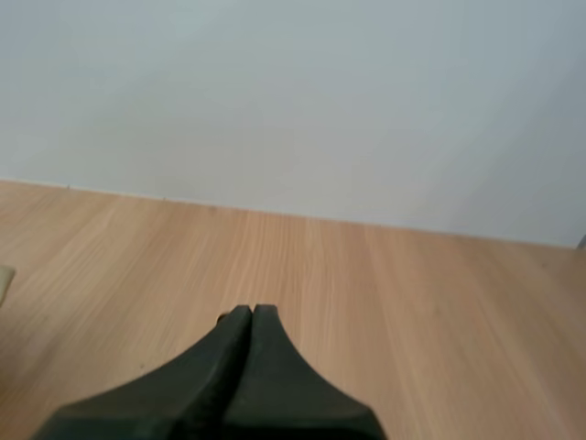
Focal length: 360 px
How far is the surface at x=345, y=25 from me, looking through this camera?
38.3 cm.
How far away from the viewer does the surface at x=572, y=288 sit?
43.0 cm.
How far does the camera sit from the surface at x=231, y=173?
47.9 cm.
